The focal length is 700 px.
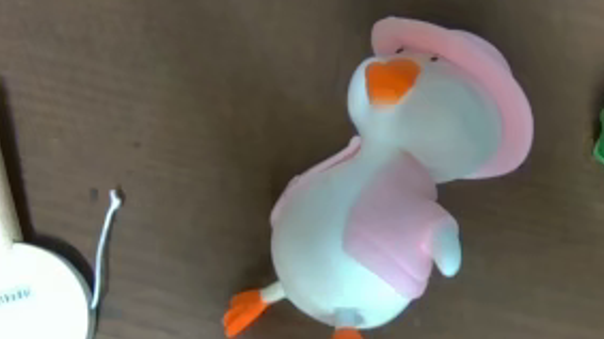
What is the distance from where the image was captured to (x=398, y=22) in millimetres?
233

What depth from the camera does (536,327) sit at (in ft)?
0.798

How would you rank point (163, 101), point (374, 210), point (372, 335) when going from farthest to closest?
1. point (163, 101)
2. point (372, 335)
3. point (374, 210)

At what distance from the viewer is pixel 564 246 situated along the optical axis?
0.822ft

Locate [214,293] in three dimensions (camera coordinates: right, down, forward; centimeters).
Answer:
(-3.0, 4.4, 25.1)

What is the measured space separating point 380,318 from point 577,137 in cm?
11.3

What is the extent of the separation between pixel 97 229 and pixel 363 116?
10.3 cm

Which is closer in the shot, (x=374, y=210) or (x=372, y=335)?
(x=374, y=210)

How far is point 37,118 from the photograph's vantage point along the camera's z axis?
26.9 cm

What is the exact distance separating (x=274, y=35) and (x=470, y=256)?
0.111m

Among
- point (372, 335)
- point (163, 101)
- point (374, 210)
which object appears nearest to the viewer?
point (374, 210)

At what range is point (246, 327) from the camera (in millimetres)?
247

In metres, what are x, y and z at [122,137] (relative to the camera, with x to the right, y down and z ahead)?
(-0.062, -0.010, 0.266)

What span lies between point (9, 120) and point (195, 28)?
0.237ft

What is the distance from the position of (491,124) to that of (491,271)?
0.197 feet

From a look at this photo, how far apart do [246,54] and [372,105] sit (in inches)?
2.65

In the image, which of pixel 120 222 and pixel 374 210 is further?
pixel 120 222

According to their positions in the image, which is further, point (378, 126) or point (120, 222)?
point (120, 222)

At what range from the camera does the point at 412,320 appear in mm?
246

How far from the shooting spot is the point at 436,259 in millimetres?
209

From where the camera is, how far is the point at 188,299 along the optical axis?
251mm

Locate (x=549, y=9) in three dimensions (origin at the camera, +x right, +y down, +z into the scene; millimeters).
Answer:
(100, -65, 275)

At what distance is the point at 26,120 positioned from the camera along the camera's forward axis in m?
0.269
